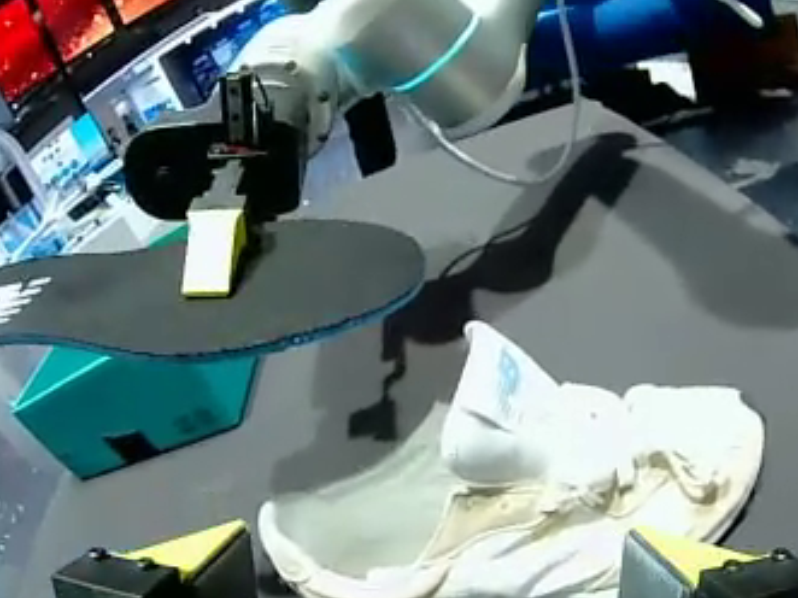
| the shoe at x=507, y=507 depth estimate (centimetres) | 22.0 |
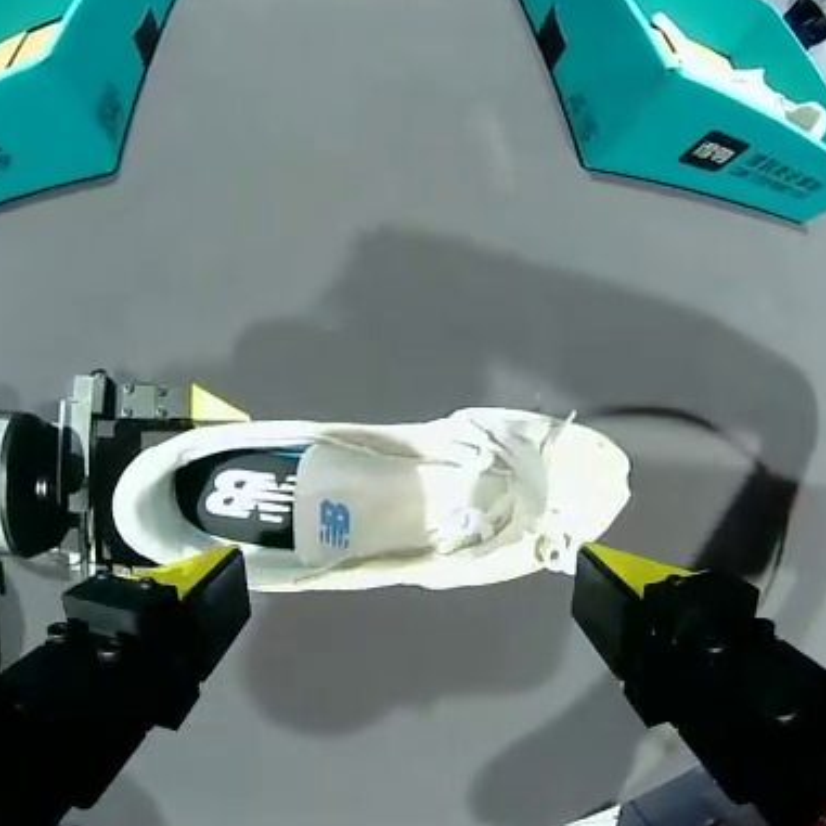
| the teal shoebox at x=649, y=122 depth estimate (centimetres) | 27.3 |
